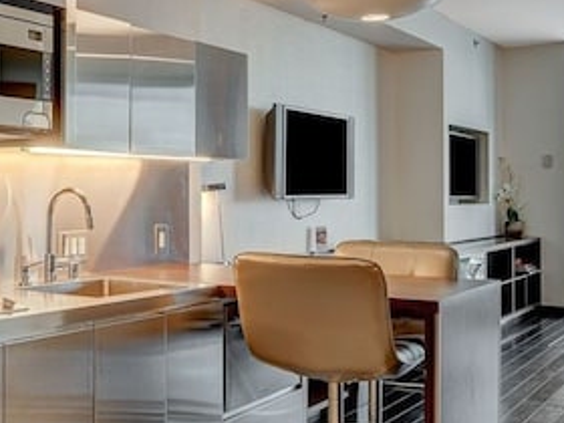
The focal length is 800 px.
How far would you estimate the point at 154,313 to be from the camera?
2.70 meters

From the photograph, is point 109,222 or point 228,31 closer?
point 109,222

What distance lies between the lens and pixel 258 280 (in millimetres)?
2749

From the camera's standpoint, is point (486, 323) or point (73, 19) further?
point (486, 323)

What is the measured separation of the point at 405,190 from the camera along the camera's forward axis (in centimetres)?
718

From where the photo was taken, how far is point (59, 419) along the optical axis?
230 centimetres

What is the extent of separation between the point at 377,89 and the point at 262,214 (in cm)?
245

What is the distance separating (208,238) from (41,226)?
1564 millimetres

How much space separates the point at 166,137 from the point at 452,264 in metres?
1.36

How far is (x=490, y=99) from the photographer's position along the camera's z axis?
873cm

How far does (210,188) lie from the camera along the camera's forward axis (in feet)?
14.4

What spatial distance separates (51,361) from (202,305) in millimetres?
790

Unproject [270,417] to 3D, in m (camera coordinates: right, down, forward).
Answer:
(-0.06, 0.87, 3.45)

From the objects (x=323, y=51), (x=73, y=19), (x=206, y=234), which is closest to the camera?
(x=73, y=19)

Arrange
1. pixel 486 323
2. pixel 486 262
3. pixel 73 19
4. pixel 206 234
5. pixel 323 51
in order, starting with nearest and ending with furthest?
pixel 73 19
pixel 486 323
pixel 206 234
pixel 323 51
pixel 486 262

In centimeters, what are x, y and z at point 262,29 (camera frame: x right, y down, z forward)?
(-13, -117, 511)

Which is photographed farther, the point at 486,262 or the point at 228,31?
the point at 486,262

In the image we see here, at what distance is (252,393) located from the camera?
3296 millimetres

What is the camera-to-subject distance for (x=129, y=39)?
288cm

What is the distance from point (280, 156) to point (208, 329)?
2151 millimetres

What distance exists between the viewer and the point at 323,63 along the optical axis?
19.5 ft

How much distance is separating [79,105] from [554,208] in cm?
722

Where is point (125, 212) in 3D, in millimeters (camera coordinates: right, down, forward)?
(-678, 5, 3409)
